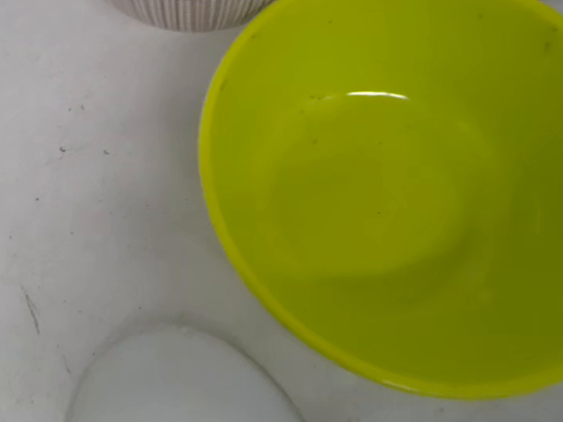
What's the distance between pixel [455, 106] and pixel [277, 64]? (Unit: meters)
About 0.062 meters, straight-line.
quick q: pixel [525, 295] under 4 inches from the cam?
no
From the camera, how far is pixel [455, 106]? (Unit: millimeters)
201 millimeters.
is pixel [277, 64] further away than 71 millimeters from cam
yes
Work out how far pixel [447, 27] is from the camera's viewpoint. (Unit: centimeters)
About 18.5 centimeters from the camera.
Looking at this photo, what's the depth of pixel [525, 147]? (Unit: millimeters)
It's about 189 millimeters away.
